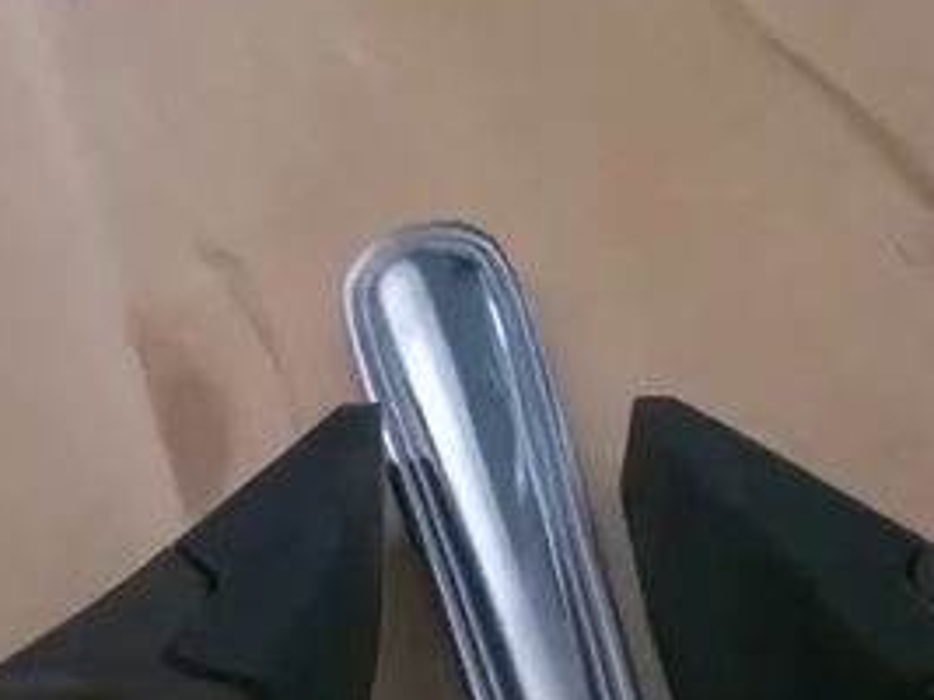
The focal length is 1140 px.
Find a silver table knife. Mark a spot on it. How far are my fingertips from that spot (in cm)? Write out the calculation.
Where the fingertips would meet: at (530, 448), depth ~ 10.9 cm
Silver table knife: at (446, 337), depth ~ 11.0 cm
Ahead = object depth - fingertip depth = 11.0 - 10.9 = 0.1 cm
Right of the fingertips ~ -0.8 cm
Down from the fingertips ~ -1.1 cm
Total distance = sqrt(ahead**2 + right**2 + down**2) = sqrt(0.1**2 + (-0.8)**2 + (-1.1)**2) = 1.4 cm
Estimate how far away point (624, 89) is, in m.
0.125
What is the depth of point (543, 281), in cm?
11.2
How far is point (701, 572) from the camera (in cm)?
8.8
